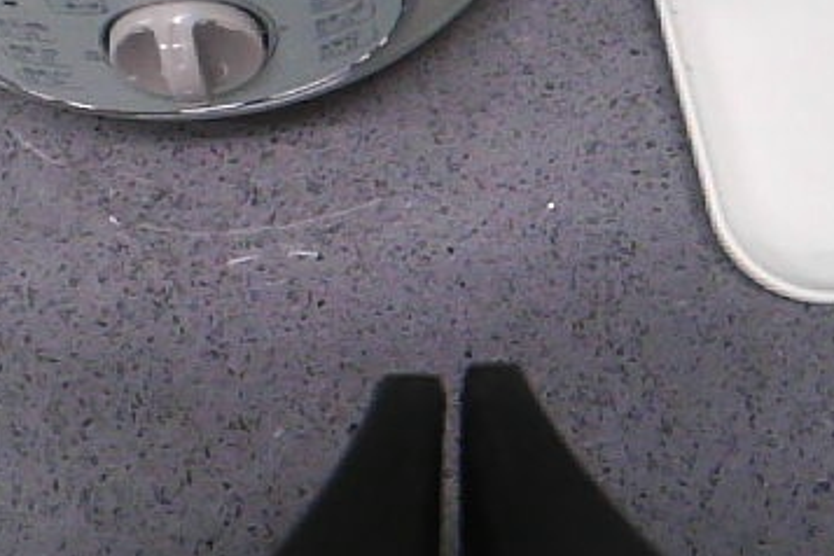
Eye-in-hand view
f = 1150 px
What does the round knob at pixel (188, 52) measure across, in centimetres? 2.6 centimetres
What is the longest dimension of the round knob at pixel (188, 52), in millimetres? 38 millimetres
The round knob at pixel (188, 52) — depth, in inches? 11.0 inches
